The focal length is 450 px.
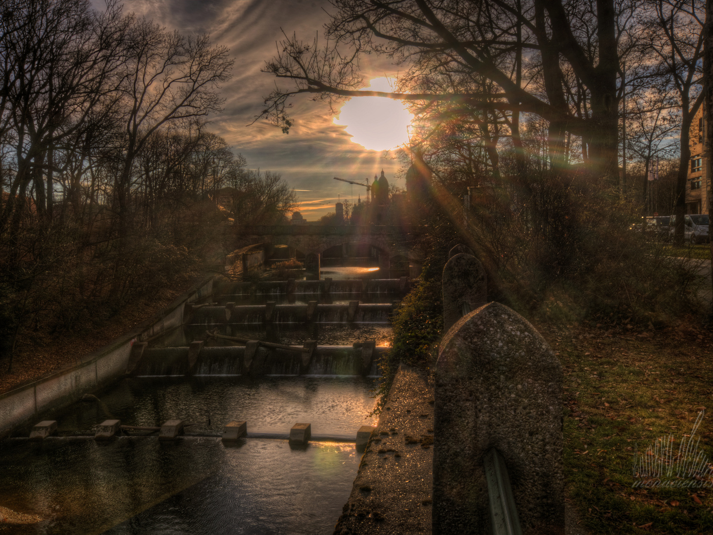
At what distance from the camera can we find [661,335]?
716 centimetres

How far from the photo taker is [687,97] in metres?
18.8

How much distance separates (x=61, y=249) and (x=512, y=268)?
1166 cm

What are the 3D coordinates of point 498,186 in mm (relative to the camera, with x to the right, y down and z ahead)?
(3686, -2092, 11557)

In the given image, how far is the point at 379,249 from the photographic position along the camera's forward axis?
4373 centimetres

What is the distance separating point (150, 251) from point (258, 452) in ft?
44.0

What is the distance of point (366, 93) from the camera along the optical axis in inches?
403

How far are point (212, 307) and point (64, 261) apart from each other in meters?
11.9

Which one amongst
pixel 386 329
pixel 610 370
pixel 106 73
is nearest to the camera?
pixel 610 370

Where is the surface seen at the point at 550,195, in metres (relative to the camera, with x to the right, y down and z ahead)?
(3.89, -1.44, 8.93)

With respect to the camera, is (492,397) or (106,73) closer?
(492,397)

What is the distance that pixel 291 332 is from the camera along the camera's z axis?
2110cm

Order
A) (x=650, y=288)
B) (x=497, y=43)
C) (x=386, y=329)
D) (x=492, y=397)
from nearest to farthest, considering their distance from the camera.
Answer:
(x=492, y=397)
(x=650, y=288)
(x=497, y=43)
(x=386, y=329)

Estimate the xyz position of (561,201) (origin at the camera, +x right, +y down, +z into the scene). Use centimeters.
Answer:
(408, -131, 887)

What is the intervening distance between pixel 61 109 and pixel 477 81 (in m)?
13.7

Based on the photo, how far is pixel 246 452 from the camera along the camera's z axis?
9448 mm

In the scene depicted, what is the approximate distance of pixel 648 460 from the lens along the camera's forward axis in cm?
363

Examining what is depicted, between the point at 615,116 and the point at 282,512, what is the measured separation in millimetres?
10646

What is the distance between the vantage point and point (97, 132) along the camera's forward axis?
16515 millimetres

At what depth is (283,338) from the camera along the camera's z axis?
1984 centimetres

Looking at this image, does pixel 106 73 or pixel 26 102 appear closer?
pixel 26 102

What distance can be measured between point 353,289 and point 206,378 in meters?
14.3

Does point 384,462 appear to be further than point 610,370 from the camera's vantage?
No
